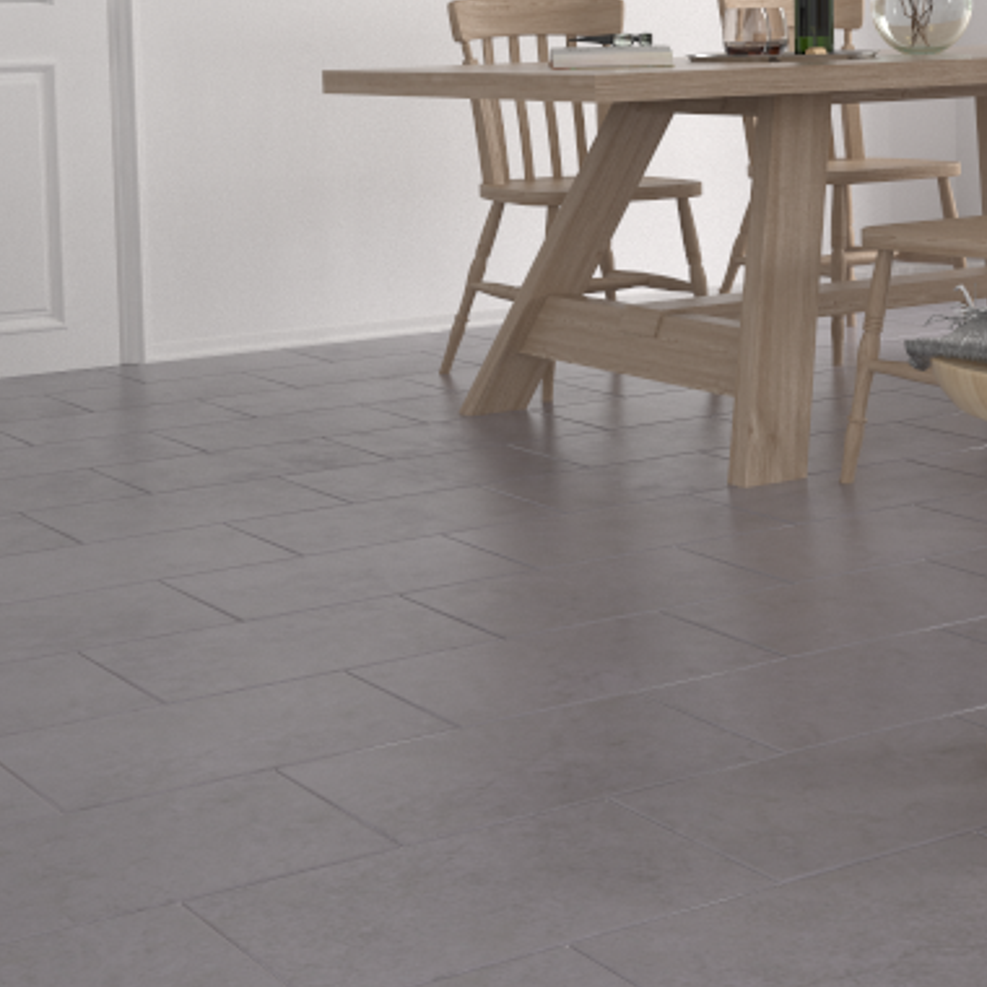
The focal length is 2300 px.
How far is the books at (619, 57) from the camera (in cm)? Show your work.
Edges: (549, 56), (673, 56)
Actual size ≈ 24.1 cm
Size in pixels = 673 - 549 = 124 px
Depth = focal length · actual size / size in pixels = 2300 · 24.1 / 124 = 447.0 cm
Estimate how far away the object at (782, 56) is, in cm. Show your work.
Edges: (686, 58), (879, 55)
Actual size ≈ 39.3 cm
Size in pixels = √((879 - 686)² + (58 - 55)²) = 193 px
Depth = focal length · actual size / size in pixels = 2300 · 39.3 / 193 = 468.3 cm
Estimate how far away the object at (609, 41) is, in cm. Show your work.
Edges: (569, 40), (653, 40)
Actual size ≈ 16.3 cm
Size in pixels = 653 - 569 = 84 px
Depth = focal length · actual size / size in pixels = 2300 · 16.3 / 84 = 446.3 cm
